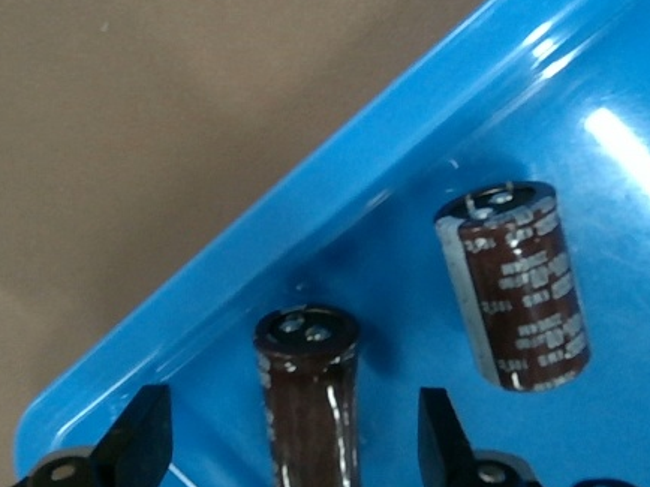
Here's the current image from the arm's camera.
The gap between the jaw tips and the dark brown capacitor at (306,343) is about 0.03 meters.
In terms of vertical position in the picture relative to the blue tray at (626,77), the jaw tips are further down.
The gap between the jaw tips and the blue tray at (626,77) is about 0.13 meters.
